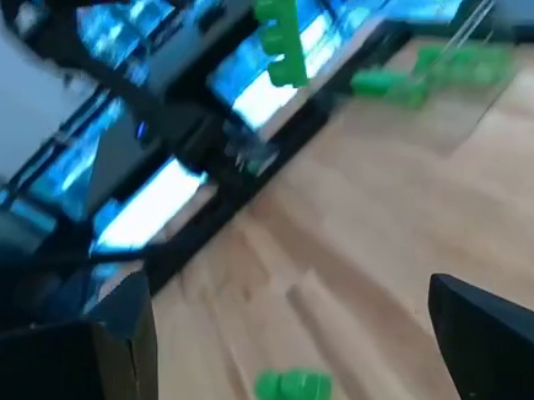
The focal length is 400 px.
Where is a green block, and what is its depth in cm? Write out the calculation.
Pixel: (292, 392)
Endpoints: (256, 389), (330, 393)
Apparent size = √((330 − 256)² + (393 − 389)²) = 74 px
True size ≈ 6.5 cm
Depth = focal length × true size / apparent size = 400 × 6.5 / 74 = 35.1 cm
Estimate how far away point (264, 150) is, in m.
0.643
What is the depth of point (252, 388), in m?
0.407
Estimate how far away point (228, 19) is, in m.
0.895
